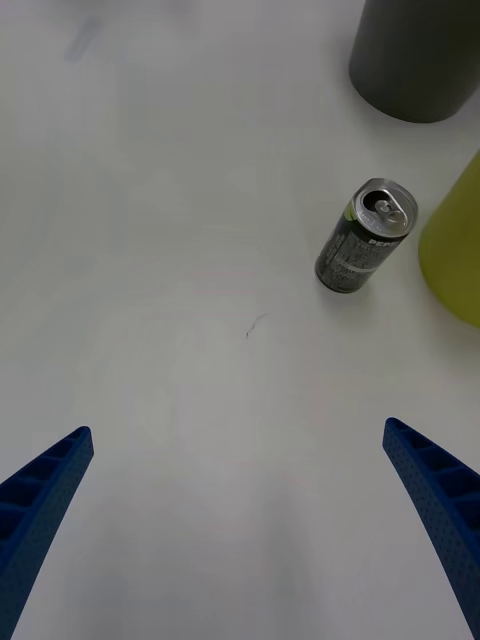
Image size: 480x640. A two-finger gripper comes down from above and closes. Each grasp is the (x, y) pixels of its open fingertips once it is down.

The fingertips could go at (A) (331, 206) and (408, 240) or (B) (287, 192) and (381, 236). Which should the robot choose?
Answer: A

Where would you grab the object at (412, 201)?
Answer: [[333, 203], [405, 255]]

